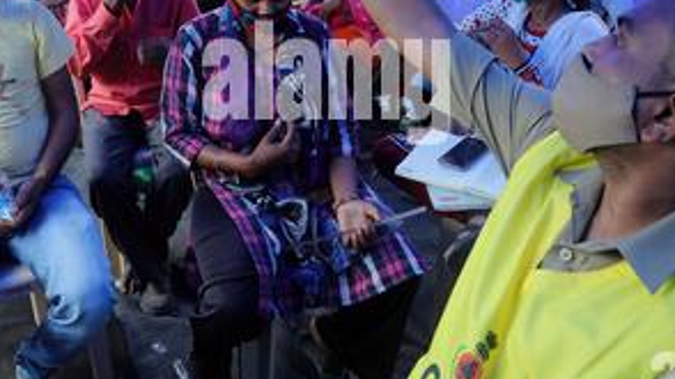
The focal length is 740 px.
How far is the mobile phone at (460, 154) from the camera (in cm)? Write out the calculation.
Opposite edges: (450, 166), (480, 139)
Real size across the view ≈ 12.4 cm
Size in the image = √((480 - 450)² + (166 - 139)²) = 40 px
Distance = focal length · real size / size in the image = 740 · 12.4 / 40 = 229.4 cm
